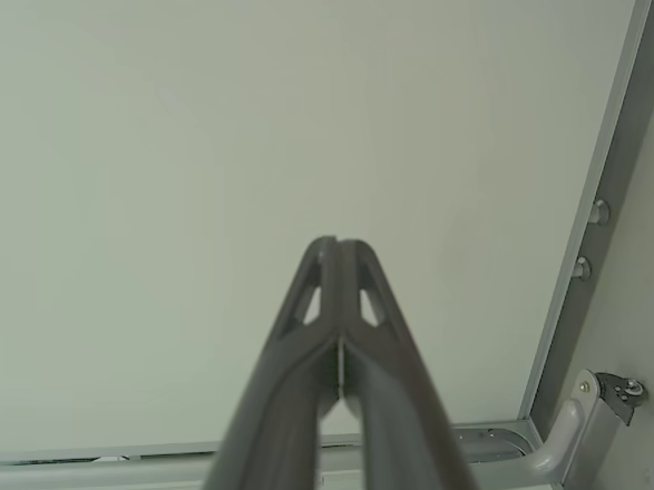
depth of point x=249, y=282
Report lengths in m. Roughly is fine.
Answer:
0.76
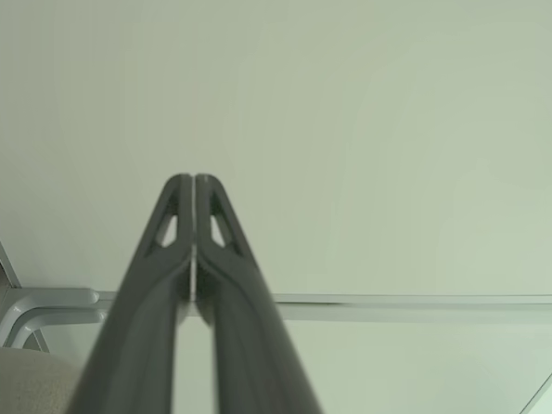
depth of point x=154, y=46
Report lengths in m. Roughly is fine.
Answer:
0.54
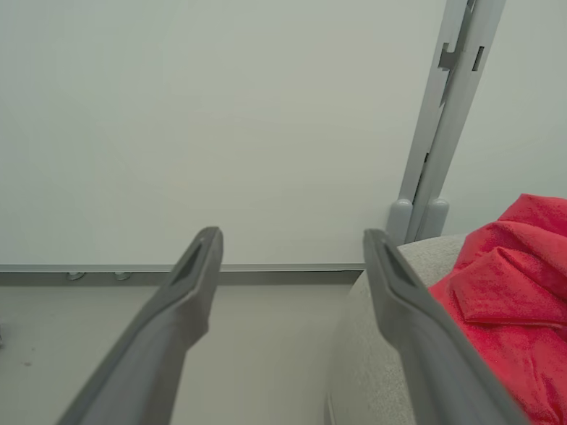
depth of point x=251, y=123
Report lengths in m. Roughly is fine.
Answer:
0.55
